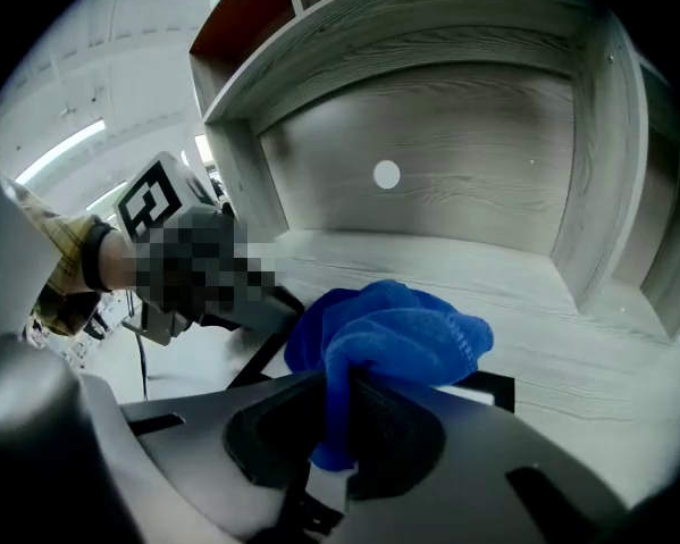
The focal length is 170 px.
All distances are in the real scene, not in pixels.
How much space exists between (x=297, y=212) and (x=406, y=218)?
0.291 metres

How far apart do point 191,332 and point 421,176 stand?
0.441 metres

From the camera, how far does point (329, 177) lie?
0.343 metres

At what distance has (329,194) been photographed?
1.210 ft

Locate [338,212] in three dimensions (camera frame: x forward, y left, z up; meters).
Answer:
(0.383, 0.003, 0.135)

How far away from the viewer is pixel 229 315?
11.9 cm

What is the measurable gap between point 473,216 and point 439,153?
11.2cm

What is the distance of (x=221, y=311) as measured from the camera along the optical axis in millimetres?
115

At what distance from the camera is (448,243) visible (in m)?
0.262

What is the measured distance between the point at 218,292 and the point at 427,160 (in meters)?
0.320

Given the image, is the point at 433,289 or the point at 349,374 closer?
the point at 349,374

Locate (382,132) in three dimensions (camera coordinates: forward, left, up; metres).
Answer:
(0.239, -0.069, 0.233)

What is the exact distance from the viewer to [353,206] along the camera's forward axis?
0.353 meters

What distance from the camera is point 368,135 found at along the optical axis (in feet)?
0.832

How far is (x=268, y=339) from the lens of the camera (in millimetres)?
158

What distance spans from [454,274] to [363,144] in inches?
10.31

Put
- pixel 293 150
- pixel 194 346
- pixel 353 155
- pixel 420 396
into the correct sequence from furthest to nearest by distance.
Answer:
1. pixel 293 150
2. pixel 353 155
3. pixel 194 346
4. pixel 420 396

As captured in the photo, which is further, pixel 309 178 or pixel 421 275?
pixel 309 178

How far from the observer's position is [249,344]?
168 mm

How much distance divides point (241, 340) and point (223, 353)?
27 mm

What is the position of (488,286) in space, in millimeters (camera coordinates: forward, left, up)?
(164, -176, -15)

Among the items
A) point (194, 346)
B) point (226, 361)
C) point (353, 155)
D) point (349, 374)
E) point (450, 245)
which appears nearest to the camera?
point (349, 374)

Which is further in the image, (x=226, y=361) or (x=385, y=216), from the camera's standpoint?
(x=385, y=216)
